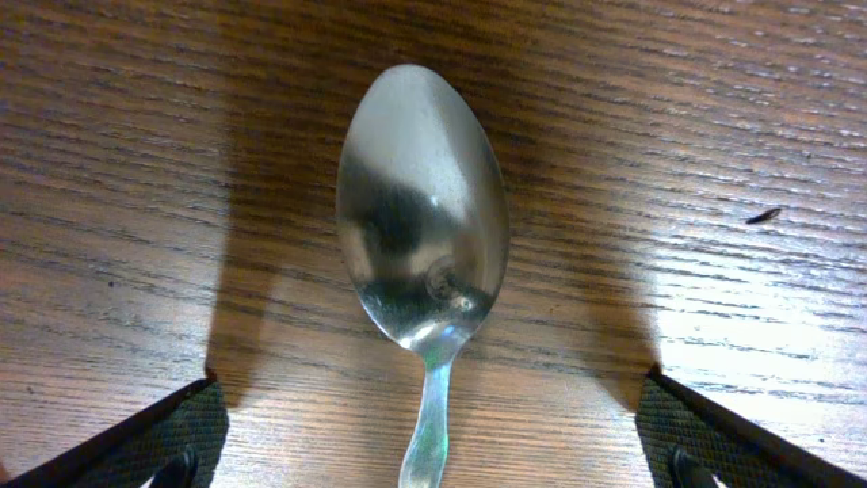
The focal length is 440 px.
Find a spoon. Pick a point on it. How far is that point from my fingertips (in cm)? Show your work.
Where the fingertips would meet: pixel (431, 401), depth ≈ 9.5 cm
Spoon: pixel (423, 214), depth ≈ 6.2 cm
Forward = object depth − fingertip depth = 6.2 − 9.5 = -3.3 cm
Right of the fingertips ≈ -0.1 cm
Down from the fingertips ≈ -3.8 cm
Straight-line distance = √(forward² + right² + down²) = √((-3.3)² + (-0.1)² + (-3.8)²) = 5.0 cm
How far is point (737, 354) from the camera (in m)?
0.090
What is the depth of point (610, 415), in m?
0.099
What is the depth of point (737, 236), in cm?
7.7
